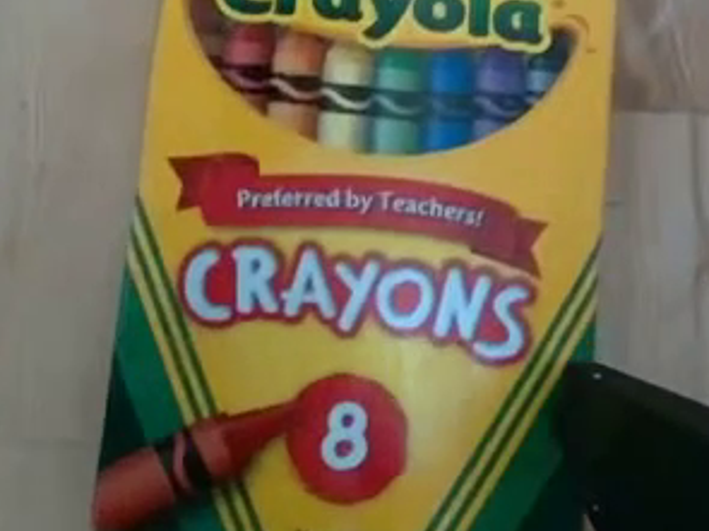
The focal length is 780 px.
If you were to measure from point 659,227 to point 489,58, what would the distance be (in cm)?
4.0

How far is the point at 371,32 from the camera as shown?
0.399ft

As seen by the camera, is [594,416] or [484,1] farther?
[484,1]

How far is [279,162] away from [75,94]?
3.9cm

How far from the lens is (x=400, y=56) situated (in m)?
0.122

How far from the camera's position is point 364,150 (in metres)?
0.118

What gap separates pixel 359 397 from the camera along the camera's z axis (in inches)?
4.41

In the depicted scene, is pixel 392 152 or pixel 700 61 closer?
pixel 392 152

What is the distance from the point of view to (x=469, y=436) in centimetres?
11.4

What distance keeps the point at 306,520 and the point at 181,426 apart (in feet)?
0.070

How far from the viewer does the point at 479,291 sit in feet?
0.386

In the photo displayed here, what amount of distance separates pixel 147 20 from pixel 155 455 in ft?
0.236

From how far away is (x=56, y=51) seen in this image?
0.125m

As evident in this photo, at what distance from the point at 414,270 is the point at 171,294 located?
0.115 feet

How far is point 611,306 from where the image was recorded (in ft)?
0.441

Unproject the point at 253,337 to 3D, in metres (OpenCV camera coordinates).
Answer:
(-0.015, 0.010, 0.111)

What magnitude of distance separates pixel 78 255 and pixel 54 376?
0.020m

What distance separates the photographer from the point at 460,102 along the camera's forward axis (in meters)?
0.122

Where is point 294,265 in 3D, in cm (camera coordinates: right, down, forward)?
(-0.9, 0.0, 11.4)

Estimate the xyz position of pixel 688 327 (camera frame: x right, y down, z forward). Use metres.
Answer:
(0.052, 0.010, 0.136)

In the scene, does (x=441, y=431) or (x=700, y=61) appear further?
(x=700, y=61)
